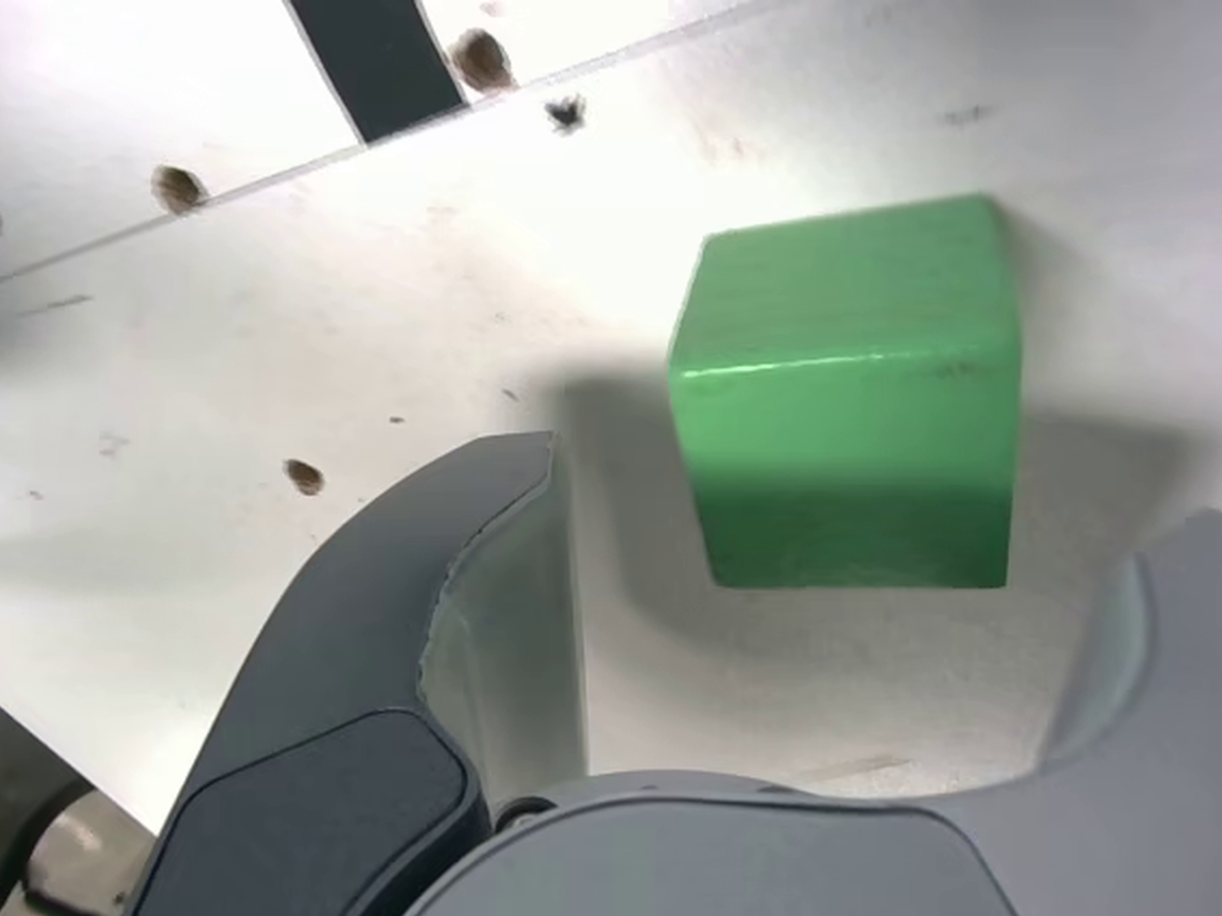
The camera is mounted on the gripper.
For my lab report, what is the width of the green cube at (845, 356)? Just about 3.9 cm.
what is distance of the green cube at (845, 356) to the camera 9.7 cm or so.
